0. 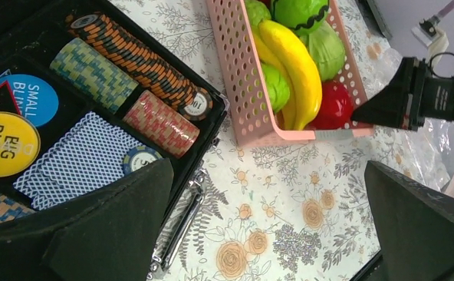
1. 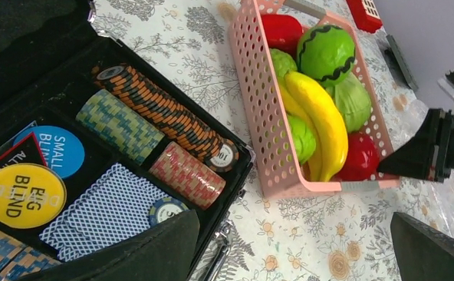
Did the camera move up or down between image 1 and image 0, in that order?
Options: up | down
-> down
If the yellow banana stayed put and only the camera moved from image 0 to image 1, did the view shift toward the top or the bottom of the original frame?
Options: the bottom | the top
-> the top
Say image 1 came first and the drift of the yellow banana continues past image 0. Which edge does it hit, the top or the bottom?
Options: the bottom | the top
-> the top
